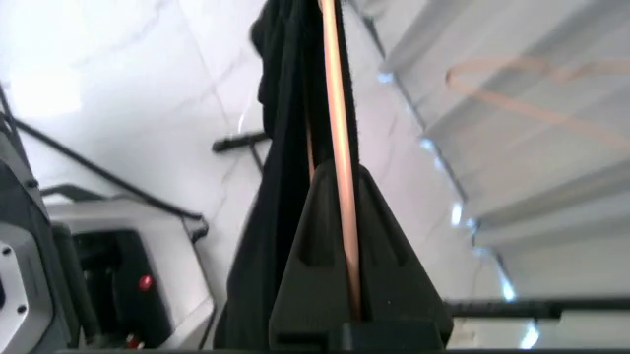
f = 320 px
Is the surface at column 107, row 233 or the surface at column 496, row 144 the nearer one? surface at column 107, row 233
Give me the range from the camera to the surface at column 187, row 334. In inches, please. 27.9
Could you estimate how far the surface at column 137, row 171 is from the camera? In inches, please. 40.8
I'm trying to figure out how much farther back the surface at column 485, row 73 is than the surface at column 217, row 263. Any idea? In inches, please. 8.3
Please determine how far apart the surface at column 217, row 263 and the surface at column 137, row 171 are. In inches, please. 15.6
